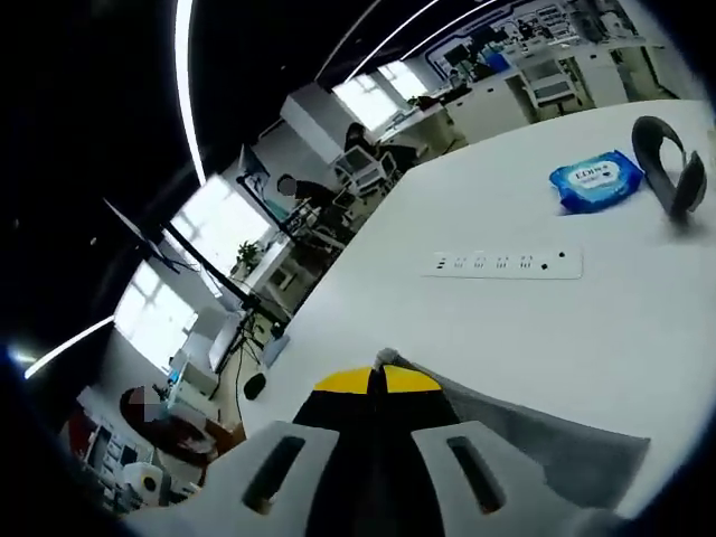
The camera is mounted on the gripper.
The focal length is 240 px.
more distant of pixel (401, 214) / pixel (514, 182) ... Pixel (401, 214)
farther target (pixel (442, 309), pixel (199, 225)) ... Pixel (199, 225)
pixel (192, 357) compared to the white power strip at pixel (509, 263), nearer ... The white power strip at pixel (509, 263)
